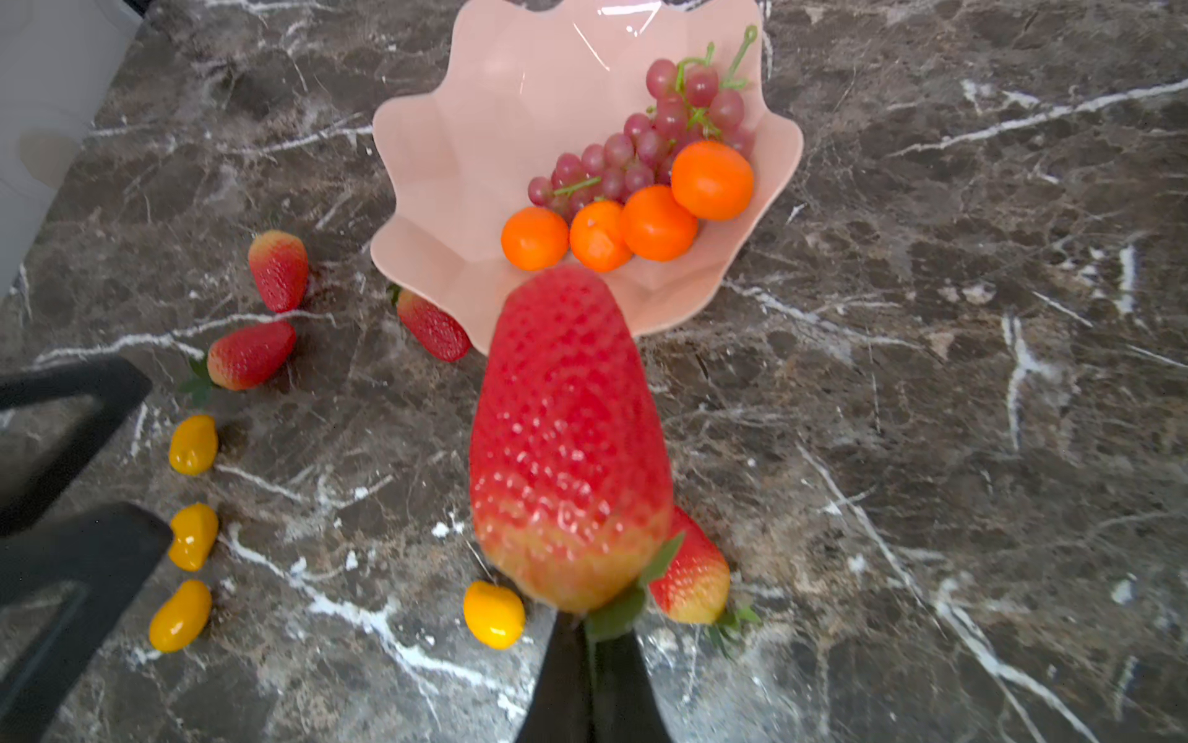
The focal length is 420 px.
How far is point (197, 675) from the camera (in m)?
0.269
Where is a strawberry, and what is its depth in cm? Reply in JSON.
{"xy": [569, 438], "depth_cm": 7.0}
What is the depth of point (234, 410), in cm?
31.5
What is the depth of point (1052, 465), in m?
0.212
